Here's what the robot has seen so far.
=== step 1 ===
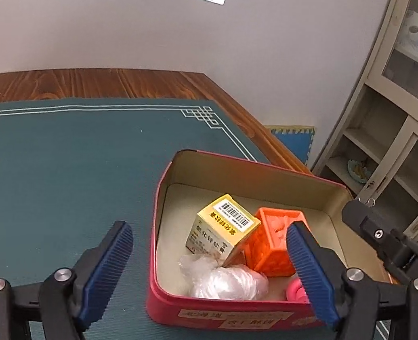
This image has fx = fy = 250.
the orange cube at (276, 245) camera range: 21 centimeters.
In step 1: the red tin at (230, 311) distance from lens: 16 centimeters.
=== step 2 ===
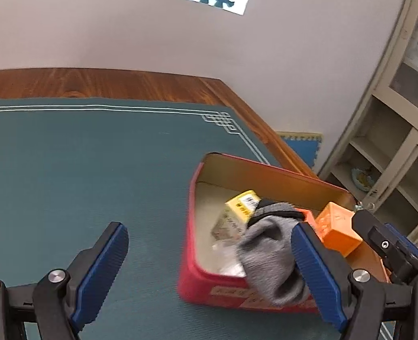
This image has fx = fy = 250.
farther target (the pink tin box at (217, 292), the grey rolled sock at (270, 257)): The pink tin box.
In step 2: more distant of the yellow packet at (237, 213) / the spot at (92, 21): The spot at (92, 21).
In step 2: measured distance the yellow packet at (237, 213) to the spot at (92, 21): 58 centimeters.
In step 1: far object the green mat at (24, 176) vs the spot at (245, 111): The spot at (245, 111).
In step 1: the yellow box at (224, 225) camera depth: 21 centimeters.
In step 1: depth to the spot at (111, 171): 30 centimeters.
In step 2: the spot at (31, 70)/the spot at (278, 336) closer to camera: The spot at (278, 336).
